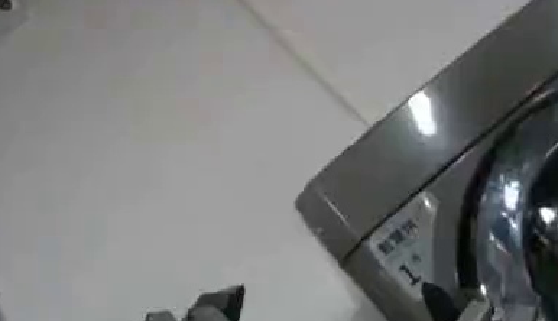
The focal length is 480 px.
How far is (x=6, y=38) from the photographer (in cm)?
231.9

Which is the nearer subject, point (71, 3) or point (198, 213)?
point (198, 213)

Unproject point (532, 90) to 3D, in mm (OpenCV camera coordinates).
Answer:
(404, -112, 735)

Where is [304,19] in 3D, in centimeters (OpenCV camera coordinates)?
(10.3, -55.3, 190.9)

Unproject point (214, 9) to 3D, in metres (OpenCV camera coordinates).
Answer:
(-0.265, -0.632, 2.064)

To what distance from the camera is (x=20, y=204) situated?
6.064ft

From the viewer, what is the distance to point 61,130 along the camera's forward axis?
6.449ft

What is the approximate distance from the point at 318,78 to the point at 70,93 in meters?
1.04

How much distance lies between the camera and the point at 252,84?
1.83 m

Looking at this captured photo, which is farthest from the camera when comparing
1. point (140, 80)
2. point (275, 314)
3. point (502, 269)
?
point (140, 80)

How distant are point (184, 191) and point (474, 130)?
1160 mm

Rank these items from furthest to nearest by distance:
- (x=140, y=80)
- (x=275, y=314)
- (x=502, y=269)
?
1. (x=140, y=80)
2. (x=275, y=314)
3. (x=502, y=269)

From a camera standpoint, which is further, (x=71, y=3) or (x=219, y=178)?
(x=71, y=3)

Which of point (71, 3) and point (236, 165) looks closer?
point (236, 165)

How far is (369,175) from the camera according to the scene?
750 millimetres

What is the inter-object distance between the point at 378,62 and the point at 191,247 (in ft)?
3.02

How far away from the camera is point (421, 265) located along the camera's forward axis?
0.67m

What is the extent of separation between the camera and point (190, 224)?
1623 mm

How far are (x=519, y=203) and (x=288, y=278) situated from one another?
0.91 m

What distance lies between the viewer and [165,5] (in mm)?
2150

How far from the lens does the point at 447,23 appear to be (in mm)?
1726

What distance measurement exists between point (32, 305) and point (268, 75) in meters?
1.14

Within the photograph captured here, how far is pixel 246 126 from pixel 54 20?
3.848 ft
